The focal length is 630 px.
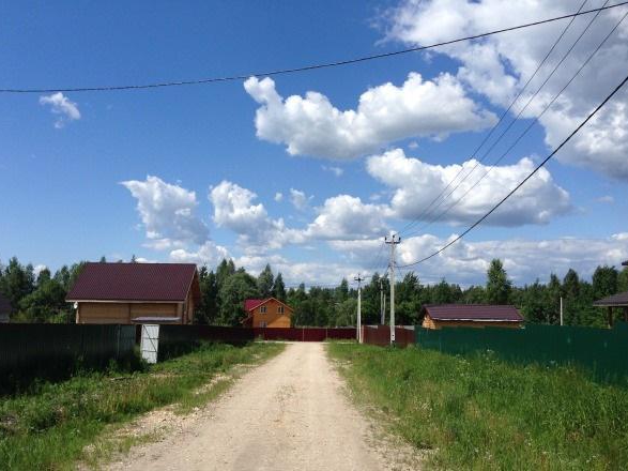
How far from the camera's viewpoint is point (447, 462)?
7.73 metres

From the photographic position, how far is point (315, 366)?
26000 mm

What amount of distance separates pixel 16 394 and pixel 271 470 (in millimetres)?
7821

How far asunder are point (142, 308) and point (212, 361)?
18.2 m

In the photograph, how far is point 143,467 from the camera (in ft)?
24.1

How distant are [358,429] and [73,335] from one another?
1026 centimetres

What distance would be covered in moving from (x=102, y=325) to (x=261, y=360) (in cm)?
1175

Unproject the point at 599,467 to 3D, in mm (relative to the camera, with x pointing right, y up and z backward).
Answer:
(3182, -2582, -7050)

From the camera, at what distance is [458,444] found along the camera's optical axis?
856cm

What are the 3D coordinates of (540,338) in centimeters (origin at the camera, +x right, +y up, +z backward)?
(596, -271, -1663)

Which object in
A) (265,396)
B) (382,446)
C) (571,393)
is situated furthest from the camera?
(265,396)

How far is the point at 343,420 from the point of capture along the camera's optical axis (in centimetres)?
1119

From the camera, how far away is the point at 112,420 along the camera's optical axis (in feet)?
34.8

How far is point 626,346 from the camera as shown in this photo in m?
11.3

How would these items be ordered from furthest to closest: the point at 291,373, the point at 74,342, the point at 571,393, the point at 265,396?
the point at 291,373 → the point at 74,342 → the point at 265,396 → the point at 571,393

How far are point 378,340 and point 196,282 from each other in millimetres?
14570

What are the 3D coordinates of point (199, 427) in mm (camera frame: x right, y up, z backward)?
(-1811, -3040, -10060)

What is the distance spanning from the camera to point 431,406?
11.8 metres

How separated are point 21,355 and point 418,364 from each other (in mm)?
11926

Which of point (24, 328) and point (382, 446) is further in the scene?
point (24, 328)

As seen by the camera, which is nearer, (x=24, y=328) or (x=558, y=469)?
(x=558, y=469)

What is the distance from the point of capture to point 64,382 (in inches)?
597

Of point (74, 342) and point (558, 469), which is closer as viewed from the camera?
point (558, 469)
